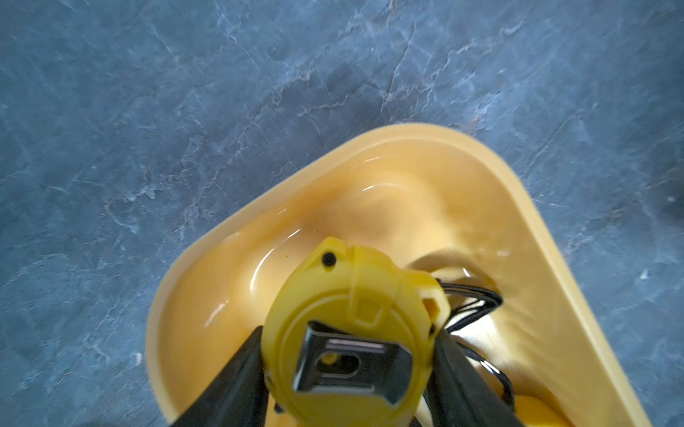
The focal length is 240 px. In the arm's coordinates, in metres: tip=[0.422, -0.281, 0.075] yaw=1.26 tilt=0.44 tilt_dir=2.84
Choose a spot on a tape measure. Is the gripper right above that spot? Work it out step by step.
Tape measure: pixel (348, 288)
Going straight down, the gripper lands at: (345, 342)
Offset right in the picture ≈ 0.001 m
Offset up in the picture ≈ 0.029 m
Picture right, in the arm's axes = (cos(yaw), sin(yaw)) = (cos(1.26), sin(1.26)) = (0.306, 0.952)
Picture up, in the arm's axes = (-sin(yaw), cos(yaw)) = (-0.952, 0.306)
Move = offset right × picture right + offset up × picture up = 0.001 × (0.306, 0.952) + 0.029 × (-0.952, 0.306) = (-0.027, 0.010) m
Target = tip + move = (0.422, -0.281) + (-0.027, 0.010) = (0.395, -0.271) m
Length of the move = √((-0.027)² + 0.010²) = 0.029 m
Lined up (within 0.02 m)? 0.029 ≥ 0.02, so no
